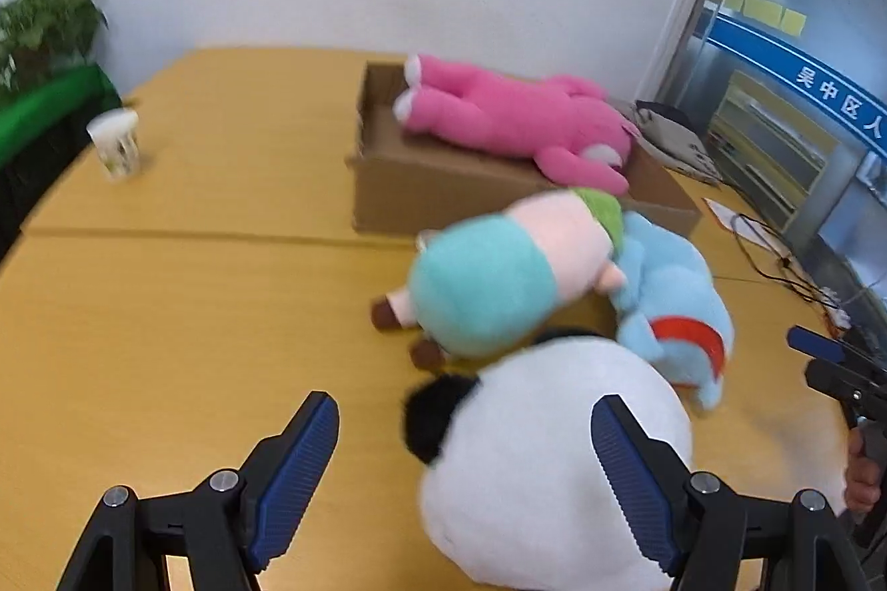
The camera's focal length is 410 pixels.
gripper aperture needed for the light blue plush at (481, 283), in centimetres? 9.8 cm
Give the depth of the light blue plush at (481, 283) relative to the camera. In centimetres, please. Maybe 27.1 cm.
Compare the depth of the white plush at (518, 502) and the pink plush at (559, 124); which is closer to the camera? That would be the white plush.
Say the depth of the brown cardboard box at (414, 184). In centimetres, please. Looks like 35.7 cm.
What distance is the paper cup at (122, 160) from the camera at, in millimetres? Looks like 335 mm.
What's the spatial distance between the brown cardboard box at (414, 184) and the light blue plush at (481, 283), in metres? Just about 0.135 m.
